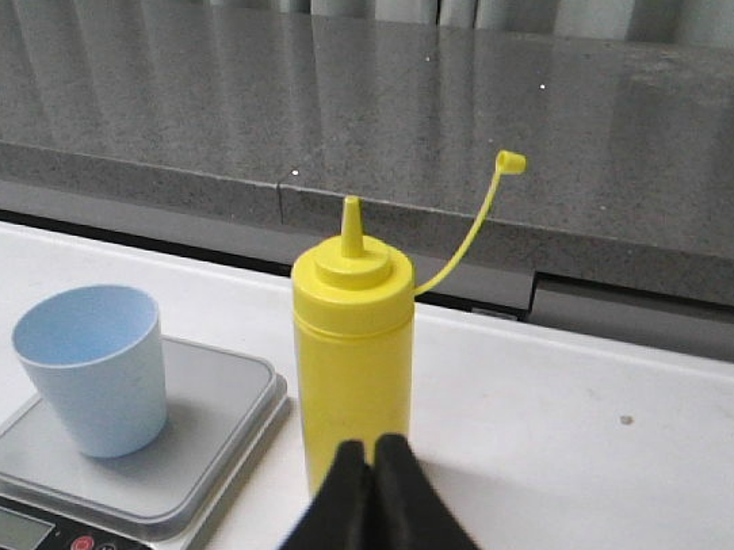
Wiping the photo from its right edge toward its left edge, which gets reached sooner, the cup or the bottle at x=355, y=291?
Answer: the bottle
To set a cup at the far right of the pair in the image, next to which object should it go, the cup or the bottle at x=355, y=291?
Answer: the bottle
